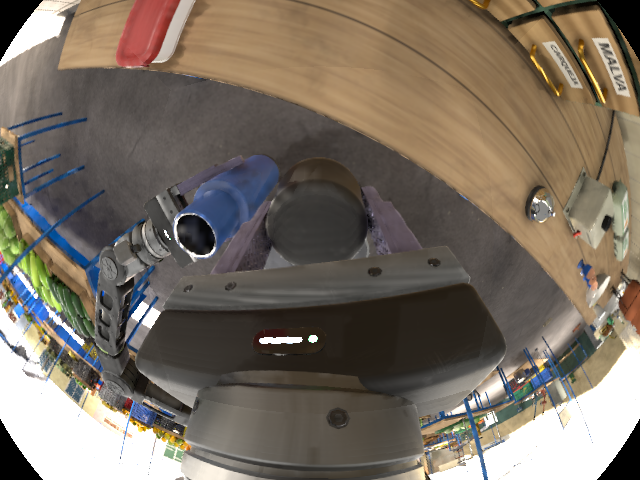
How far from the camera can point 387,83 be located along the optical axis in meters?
0.249

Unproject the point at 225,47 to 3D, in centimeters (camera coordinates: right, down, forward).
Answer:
(-14.0, -28.6, 21.8)

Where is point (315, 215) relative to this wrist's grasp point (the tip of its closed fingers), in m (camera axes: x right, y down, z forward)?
(-0.002, 0.013, -0.049)

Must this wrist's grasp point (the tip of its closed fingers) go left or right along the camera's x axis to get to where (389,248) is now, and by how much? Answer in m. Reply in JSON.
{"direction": "right", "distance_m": 0.033}

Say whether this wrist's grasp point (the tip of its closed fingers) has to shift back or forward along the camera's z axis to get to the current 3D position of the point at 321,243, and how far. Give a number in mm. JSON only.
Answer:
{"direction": "back", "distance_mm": 39}

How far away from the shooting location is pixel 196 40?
20.4 cm

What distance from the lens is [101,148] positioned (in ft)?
3.298

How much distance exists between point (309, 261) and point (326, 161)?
3.18 inches

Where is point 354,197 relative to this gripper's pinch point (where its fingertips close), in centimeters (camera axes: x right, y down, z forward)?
(2.2, 0.2, -5.2)

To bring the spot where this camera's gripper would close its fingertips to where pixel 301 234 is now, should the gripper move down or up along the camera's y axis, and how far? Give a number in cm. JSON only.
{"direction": "down", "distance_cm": 2.4}

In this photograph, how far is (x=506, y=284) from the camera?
157.6cm

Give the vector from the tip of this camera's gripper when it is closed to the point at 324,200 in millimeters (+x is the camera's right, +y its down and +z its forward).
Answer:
(4, 5, -54)

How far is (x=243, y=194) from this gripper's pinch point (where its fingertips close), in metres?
0.101

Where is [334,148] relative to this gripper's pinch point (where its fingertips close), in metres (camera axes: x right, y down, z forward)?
(0.077, -0.453, 0.909)

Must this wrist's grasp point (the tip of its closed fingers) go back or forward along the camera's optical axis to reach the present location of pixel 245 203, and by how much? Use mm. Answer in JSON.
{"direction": "forward", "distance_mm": 53}

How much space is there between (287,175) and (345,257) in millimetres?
77

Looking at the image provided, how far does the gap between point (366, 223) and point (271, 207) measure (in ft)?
0.202

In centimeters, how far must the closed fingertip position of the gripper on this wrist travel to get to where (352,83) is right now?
20.7

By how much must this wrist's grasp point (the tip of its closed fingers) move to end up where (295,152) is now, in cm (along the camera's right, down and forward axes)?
(-12.9, -43.7, 92.4)

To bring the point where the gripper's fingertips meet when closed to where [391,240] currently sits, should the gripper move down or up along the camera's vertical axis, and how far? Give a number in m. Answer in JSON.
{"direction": "down", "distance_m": 0.028}
